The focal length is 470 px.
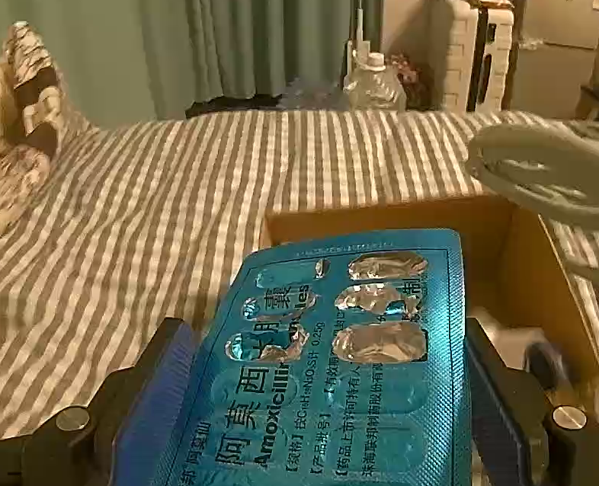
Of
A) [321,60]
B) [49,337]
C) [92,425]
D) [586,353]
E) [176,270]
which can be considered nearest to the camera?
[92,425]

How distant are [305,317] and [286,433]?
0.107 ft

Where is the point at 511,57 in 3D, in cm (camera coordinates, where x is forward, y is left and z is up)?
(170.3, -88.4, 76.3)

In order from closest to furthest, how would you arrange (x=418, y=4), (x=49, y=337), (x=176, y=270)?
1. (x=49, y=337)
2. (x=176, y=270)
3. (x=418, y=4)

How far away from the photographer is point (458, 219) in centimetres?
37.4

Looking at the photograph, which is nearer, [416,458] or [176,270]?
[416,458]

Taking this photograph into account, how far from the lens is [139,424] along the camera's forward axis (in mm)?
83

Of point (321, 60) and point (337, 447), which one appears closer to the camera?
point (337, 447)

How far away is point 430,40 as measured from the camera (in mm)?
1921

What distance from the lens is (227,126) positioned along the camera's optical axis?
25.82 inches

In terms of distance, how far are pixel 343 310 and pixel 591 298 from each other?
1.199 ft

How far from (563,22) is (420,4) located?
68.2 centimetres

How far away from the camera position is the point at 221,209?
513 mm

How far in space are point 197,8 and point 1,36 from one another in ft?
4.537

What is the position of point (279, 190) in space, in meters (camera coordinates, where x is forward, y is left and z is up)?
(0.531, 0.023, 0.059)

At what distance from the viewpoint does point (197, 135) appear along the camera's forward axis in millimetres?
644

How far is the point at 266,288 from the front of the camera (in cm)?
13.3

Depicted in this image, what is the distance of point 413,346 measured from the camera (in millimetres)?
104

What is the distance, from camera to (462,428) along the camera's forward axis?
8.7cm

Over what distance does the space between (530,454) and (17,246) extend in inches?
18.98

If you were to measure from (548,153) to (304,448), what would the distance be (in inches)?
4.40

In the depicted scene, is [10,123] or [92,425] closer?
[92,425]

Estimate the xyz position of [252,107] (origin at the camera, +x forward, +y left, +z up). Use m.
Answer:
(2.219, 0.232, 0.660)
